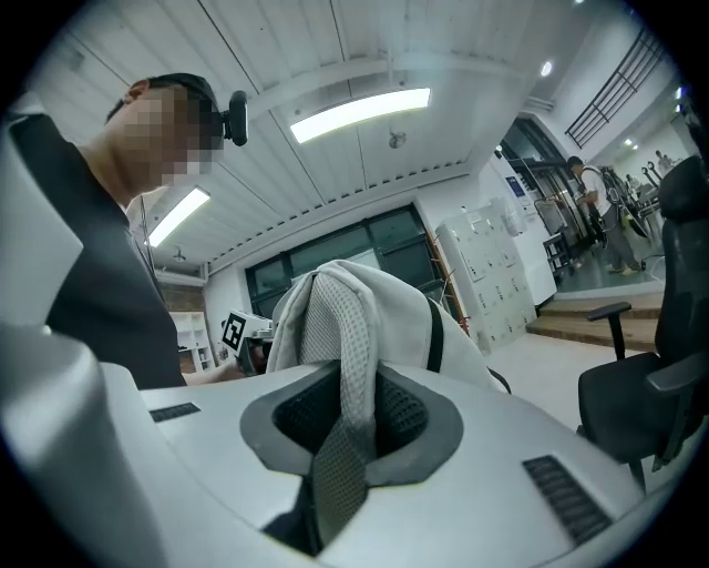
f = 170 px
### checking depth order, the spot at 368,148 or the spot at 452,266 nearer the camera?
the spot at 368,148

### How far does the spot at 397,206 sit from the spot at 226,180? A rough figure will do.
9 feet

### Who's farther from the camera here, the spot at 340,143 or the spot at 257,211?
the spot at 257,211

### checking depth order, the spot at 226,180 or the spot at 397,206 nearer the camera?
the spot at 226,180

### Need depth of the spot at 397,180 from the camera. A rough figure will do.
9 feet

### Distance of the spot at 452,266 relative to the spot at 257,211? A rough figure will do.
10 feet

### Please determine how far apart the spot at 397,180 and the spot at 340,143 are. A rough figure will do.
5 feet

